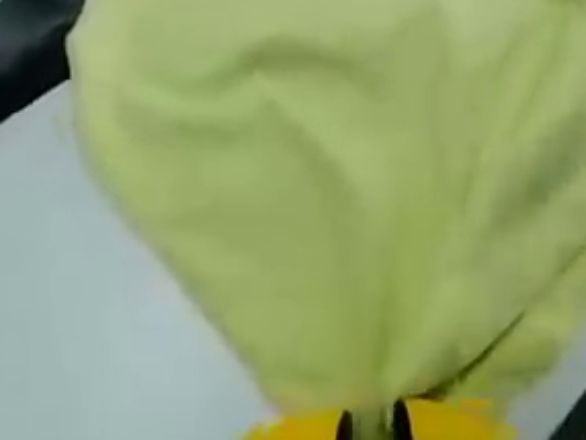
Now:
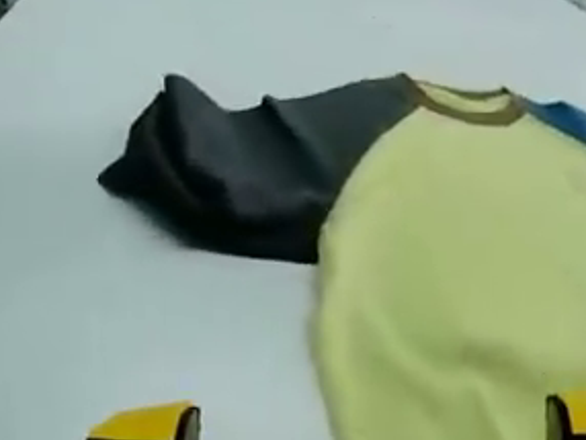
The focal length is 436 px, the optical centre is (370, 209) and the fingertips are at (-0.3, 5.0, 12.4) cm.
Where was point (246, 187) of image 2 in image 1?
out of view
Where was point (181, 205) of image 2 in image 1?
out of view
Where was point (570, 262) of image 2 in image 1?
out of view
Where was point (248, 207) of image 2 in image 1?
out of view
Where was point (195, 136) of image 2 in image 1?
out of view
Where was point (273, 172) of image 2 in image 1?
[22, 30]
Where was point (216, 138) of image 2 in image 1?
out of view
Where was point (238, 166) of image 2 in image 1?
out of view
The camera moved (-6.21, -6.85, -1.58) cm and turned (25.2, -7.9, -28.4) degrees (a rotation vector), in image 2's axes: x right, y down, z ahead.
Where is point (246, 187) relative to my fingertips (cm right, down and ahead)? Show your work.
Same point in image 1: out of view, so can't triangulate
Depth by eye ≈ 23.4 cm
Right of the camera ≈ -6.9 cm
Down from the camera ≈ -1.2 cm
Offset = (right, down, depth) - fingertips = (-6.9, -1.2, 23.4) - (-0.3, 5.0, 12.4) = (-6.6, -6.2, 11.0) cm
Is that point where the fingertips would close? no
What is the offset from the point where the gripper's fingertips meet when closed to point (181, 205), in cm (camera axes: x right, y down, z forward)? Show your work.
Same point in image 1: out of view, so can't triangulate
Depth by eye ≈ 21.5 cm
Right of the camera ≈ -10.0 cm
Down from the camera ≈ -0.2 cm
Offset = (right, down, depth) - fingertips = (-10.0, -0.2, 21.5) - (-0.3, 5.0, 12.4) = (-9.7, -5.2, 9.1) cm
Is that point where the fingertips would close? no
